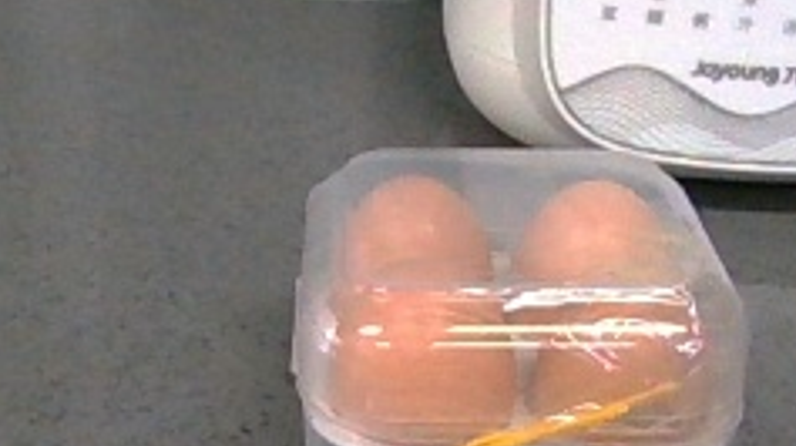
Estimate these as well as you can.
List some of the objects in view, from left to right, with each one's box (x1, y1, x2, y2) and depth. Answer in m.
brown egg: [343, 174, 490, 285]; 0.328 m
brown egg: [514, 181, 675, 288]; 0.330 m

